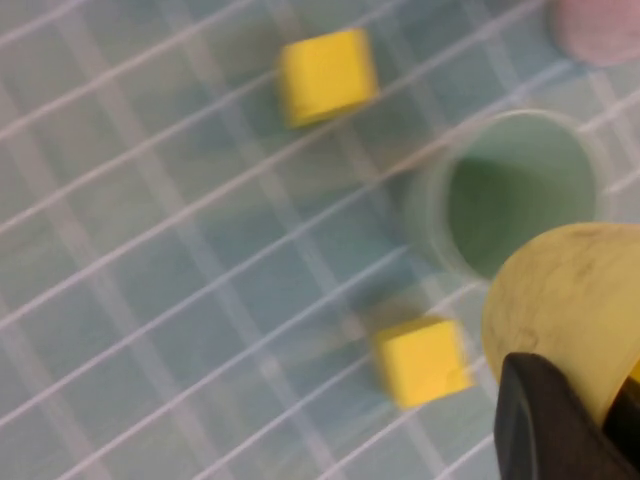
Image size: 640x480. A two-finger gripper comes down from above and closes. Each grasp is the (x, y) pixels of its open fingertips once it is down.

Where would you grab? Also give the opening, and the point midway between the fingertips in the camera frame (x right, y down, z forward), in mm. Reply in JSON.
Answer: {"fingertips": [[263, 101], [373, 78]], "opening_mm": 60, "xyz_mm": [-1, -82, 318]}

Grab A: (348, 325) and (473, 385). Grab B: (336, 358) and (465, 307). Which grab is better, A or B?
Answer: A

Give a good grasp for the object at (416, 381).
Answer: [[359, 373], [460, 338]]

